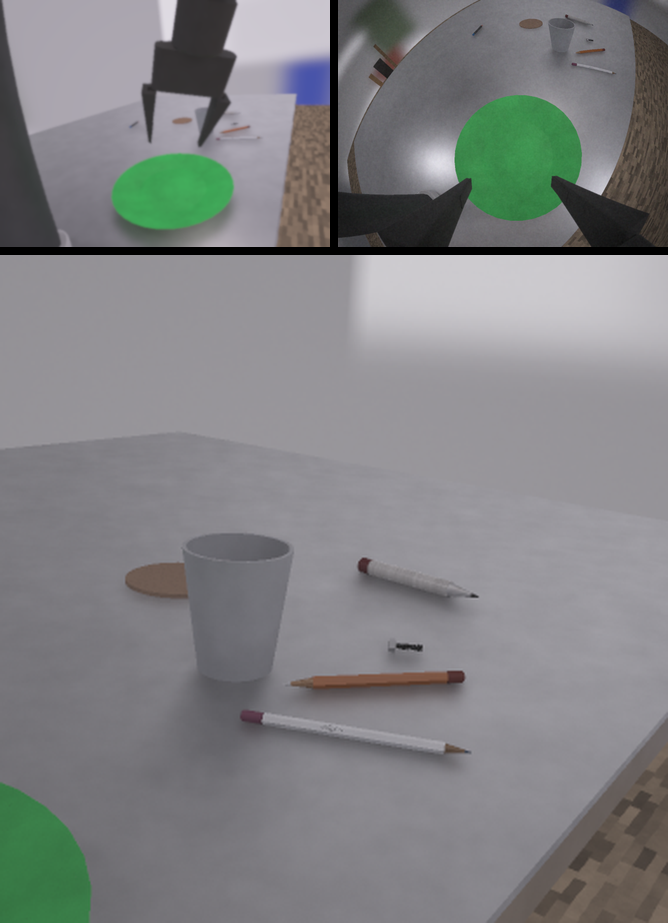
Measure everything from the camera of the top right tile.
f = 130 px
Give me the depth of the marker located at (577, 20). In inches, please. Around 15.4 in.
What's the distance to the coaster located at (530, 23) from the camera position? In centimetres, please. The coaster located at (530, 23) sits about 43.4 cm away.
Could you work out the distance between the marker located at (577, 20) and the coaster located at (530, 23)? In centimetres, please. 22.6 cm
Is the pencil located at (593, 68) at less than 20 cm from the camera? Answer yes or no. no
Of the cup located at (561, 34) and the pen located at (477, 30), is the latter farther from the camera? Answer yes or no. yes
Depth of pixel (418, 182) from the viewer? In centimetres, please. Its depth is about 29.2 cm.
